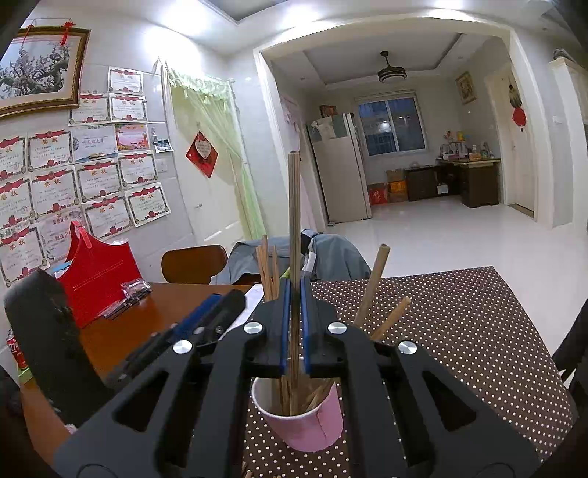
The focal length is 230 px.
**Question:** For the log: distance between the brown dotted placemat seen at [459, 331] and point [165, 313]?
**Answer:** 0.72 metres

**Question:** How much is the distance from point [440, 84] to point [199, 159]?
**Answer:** 4.62 metres

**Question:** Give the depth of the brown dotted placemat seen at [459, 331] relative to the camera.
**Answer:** 0.28 metres

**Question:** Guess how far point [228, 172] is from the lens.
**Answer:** 2.18 metres

